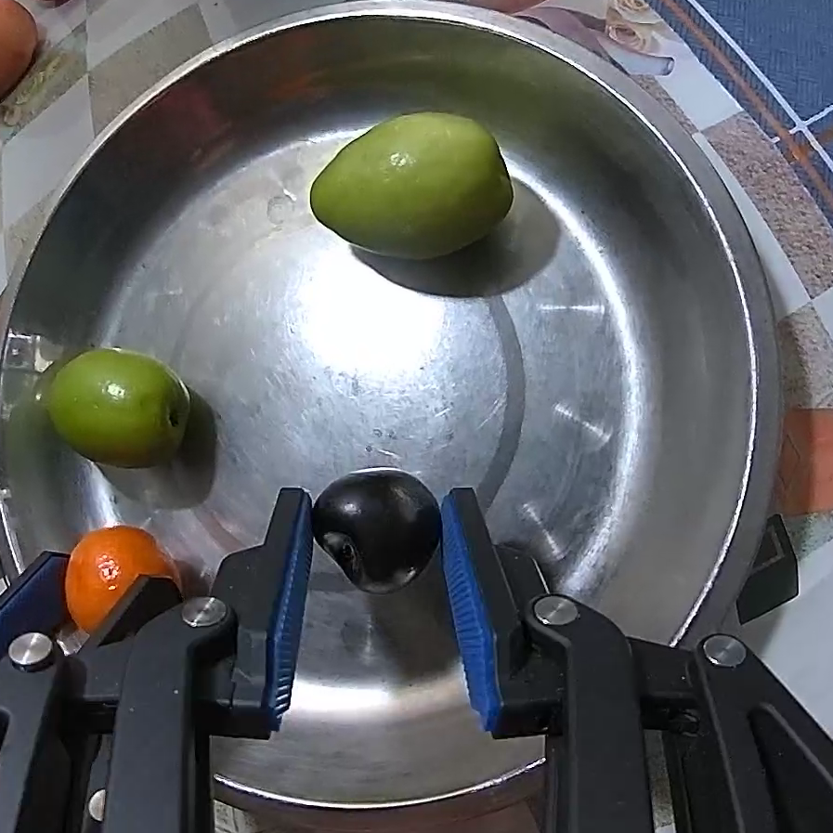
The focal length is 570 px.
gripper aperture needed for the dark plum at (378, 543)?
a: 26 mm
b: 117 mm
c: 55 mm
a
depth from camera for the dark plum at (378, 543)
a: 72 mm
b: 116 mm
b
